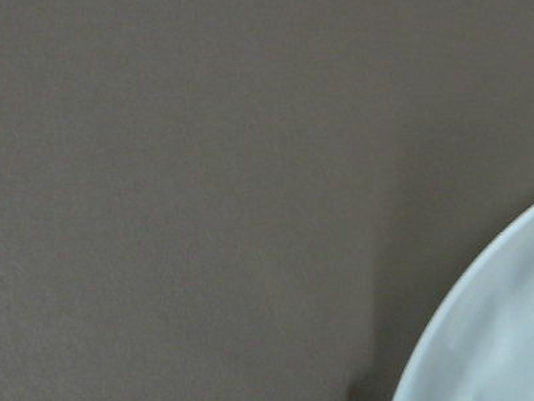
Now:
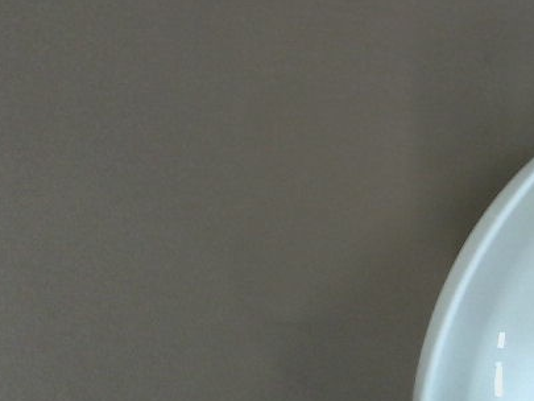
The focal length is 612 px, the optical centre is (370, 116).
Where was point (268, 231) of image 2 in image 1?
[361, 290]
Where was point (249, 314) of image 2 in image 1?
[337, 386]
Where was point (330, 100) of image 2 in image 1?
[438, 141]
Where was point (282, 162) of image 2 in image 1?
[381, 211]
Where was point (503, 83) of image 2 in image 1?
out of view
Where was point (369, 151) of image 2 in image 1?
[482, 201]
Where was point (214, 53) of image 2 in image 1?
[309, 84]
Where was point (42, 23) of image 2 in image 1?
[129, 47]
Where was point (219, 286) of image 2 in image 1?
[304, 351]
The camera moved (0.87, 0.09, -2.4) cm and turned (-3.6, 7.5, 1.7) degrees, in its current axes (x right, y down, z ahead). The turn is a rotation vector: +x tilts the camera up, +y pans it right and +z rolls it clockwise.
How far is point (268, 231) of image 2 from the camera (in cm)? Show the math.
In image 1: (361, 290)
Lens distortion: small
Corrected for the turn = (361, 290) rotated by (3.6, -7.5, -1.7) degrees = (286, 252)
Parallax in y = 252 - 231 = 21 px
Pixels from centre = 252 - 116 = 136 px
Depth = (focal length × move down - pixels from centre × move ahead) / parallax = (612 × 0.09 - 136 × (-2.4)) / 21 = (55.08 - (-326.4)) / 21 = 381.48 / 21 = 18.2 cm
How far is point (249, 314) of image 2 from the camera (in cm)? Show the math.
In image 1: (337, 386)
Lens distortion: small
Corrected for the turn = (337, 386) rotated by (3.6, -7.5, -1.7) degrees = (265, 347)
Parallax in y = 347 - 314 = 33 px
Pixels from centre = 347 - 116 = 231 px
Depth = (focal length × move down - pixels from centre × move ahead) / parallax = (612 × 0.09 - 231 × (-2.4)) / 33 = (55.08 - (-554.4)) / 33 = 609.48 / 33 = 18.5 cm
